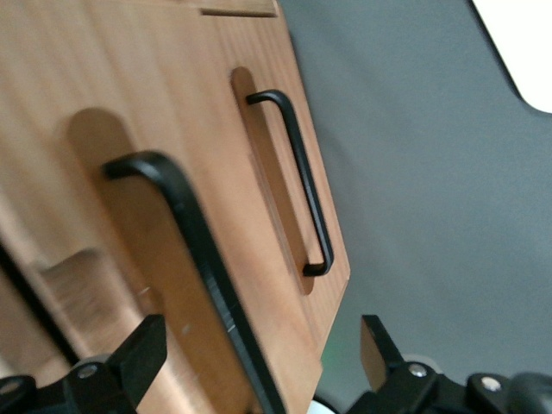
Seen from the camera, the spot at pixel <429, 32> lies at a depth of 29.7cm.
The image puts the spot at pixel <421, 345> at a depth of 46.0cm.
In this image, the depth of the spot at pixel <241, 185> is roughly 23.4cm.
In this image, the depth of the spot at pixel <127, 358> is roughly 10.8cm.
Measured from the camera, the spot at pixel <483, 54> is 28.8cm away.
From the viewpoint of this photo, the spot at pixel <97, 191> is 13.8cm away.
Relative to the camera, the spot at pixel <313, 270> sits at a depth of 30.5cm.
